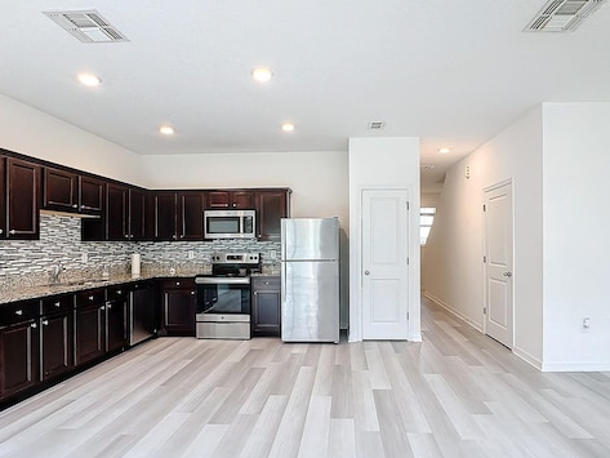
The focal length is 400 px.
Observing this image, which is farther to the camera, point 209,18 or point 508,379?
point 508,379

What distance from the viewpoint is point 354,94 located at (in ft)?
12.5

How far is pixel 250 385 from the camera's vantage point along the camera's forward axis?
3747mm

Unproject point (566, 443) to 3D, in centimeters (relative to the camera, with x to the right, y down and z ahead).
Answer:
(169, 138, 246)

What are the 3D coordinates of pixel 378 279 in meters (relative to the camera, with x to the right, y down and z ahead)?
(1.00, 0.68, 5.37)

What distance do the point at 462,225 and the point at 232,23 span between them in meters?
5.40

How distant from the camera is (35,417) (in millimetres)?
3155

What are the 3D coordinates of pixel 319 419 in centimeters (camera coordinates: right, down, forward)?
(11, 141, 293)

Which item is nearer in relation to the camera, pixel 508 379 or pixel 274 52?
pixel 274 52

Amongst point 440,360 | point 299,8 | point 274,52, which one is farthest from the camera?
point 440,360

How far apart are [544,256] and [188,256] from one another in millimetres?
4900

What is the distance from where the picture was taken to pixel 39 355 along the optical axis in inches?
143

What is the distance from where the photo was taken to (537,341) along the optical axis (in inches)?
160

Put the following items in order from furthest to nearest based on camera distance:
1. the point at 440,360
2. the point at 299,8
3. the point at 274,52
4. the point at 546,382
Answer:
the point at 440,360
the point at 546,382
the point at 274,52
the point at 299,8

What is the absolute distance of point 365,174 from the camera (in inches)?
214

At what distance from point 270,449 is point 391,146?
13.3 ft

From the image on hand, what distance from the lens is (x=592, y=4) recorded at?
2.29 m

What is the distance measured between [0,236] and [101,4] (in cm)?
224

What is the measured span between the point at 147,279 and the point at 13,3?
144 inches

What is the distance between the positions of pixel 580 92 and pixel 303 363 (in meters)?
3.90

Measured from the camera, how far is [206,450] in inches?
99.6

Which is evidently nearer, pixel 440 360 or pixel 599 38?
pixel 599 38

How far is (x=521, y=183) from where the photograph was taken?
4.49m
